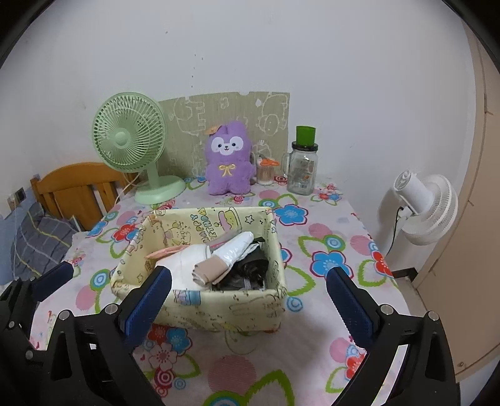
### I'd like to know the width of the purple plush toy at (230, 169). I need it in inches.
4.8

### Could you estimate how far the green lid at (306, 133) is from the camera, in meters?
0.438

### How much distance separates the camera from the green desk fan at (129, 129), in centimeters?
34.9

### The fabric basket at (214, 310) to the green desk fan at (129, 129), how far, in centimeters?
41.6

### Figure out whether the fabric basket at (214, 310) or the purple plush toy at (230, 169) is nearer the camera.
fabric basket

